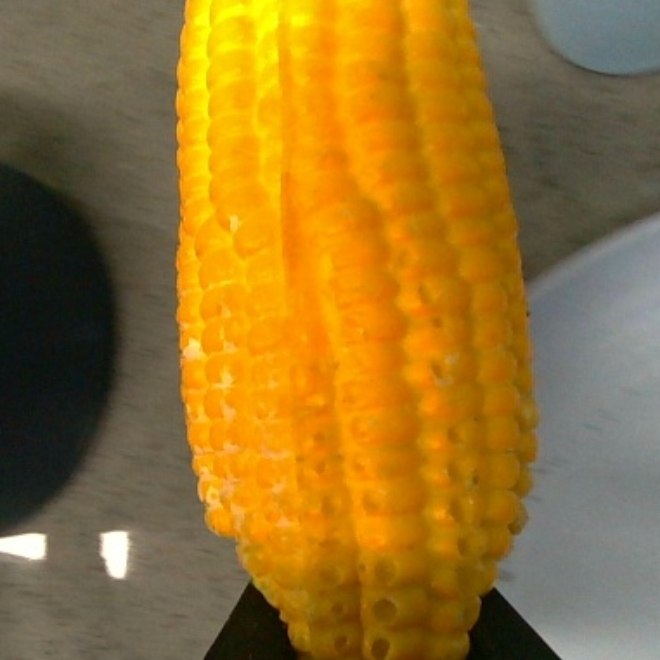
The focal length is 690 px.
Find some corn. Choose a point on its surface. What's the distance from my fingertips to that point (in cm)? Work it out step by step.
Where the fingertips would meet: at (340, 556), depth ≈ 10.0 cm
Corn: at (352, 328), depth ≈ 7.2 cm
Forward = object depth - fingertip depth = 7.2 - 10.0 = -2.8 cm
Right of the fingertips ≈ -0.1 cm
Down from the fingertips ≈ -3.0 cm
Total distance = √(forward² + right² + down²) = √((-2.8)² + (-0.1)² + (-3.0)²) = 4.1 cm
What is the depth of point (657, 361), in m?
0.187
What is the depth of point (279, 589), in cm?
7.6
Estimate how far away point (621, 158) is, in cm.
20.5
